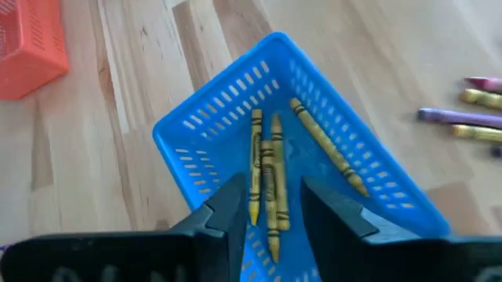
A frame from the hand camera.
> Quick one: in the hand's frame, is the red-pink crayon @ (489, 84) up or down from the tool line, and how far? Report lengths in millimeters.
up: 31 mm
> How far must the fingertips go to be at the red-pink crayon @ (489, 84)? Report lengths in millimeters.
approx. 170 mm
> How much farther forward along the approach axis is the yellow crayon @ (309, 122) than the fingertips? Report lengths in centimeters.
approx. 9.3 cm
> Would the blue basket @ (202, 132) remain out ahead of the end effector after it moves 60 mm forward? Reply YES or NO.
YES
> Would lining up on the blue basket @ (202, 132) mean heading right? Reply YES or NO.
NO
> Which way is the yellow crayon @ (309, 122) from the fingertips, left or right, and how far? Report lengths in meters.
right: 0.031 m
